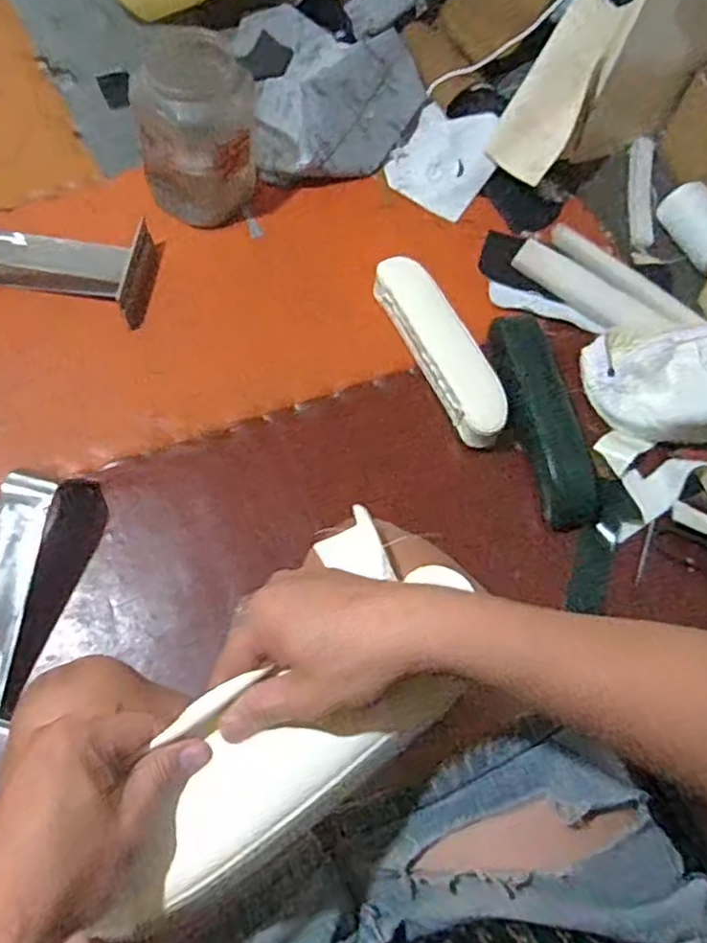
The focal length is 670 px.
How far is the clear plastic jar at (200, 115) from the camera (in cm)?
93.3
